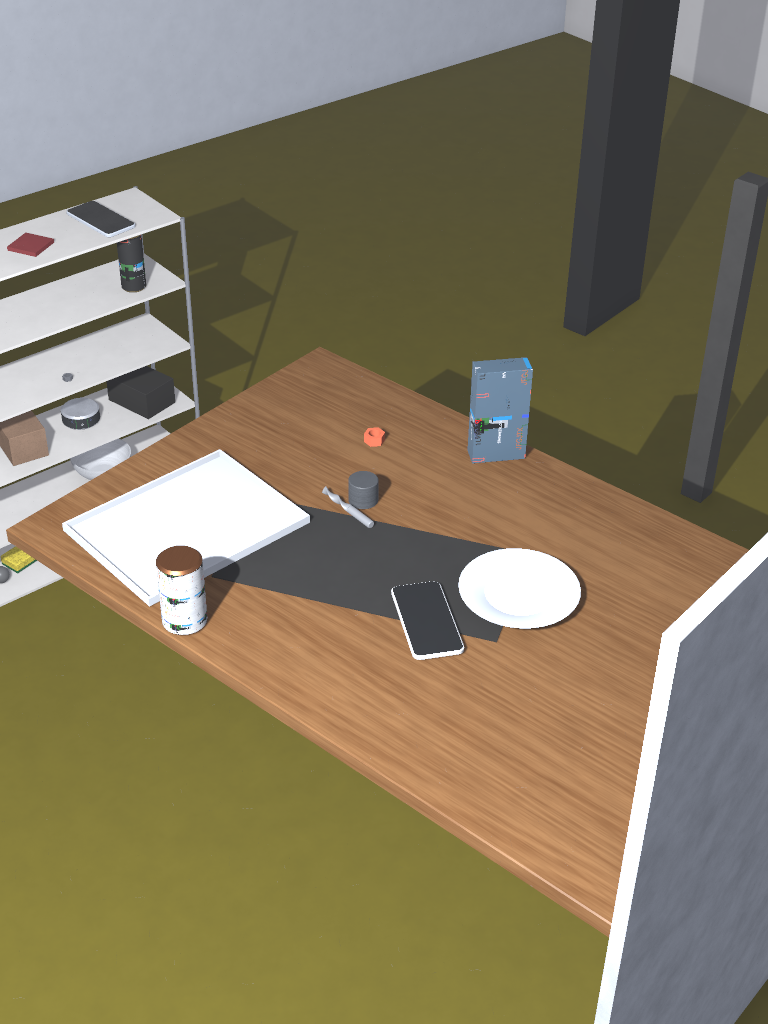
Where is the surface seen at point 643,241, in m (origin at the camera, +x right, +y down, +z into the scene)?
(0.754, -0.786, 4.281)

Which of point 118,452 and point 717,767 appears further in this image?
point 118,452

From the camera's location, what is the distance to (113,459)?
11.328 ft

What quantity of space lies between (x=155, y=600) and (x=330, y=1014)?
2.689ft

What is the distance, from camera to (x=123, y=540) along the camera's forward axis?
2.31 metres

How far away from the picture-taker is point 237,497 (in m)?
2.40

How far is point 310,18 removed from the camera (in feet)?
17.45

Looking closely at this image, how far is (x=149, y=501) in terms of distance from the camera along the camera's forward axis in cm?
238.7

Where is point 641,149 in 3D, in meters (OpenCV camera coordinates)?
(0.707, -0.995, 4.041)

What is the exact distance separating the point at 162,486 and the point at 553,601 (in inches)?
26.67

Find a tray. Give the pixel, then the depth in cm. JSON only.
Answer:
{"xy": [185, 514], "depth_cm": 236.2}

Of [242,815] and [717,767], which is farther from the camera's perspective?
[242,815]

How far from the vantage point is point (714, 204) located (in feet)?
16.18

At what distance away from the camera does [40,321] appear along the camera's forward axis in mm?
3055

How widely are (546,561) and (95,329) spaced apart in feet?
7.67

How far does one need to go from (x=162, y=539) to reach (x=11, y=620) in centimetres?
108.4

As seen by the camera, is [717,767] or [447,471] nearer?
[717,767]

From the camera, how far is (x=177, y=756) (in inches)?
116.23
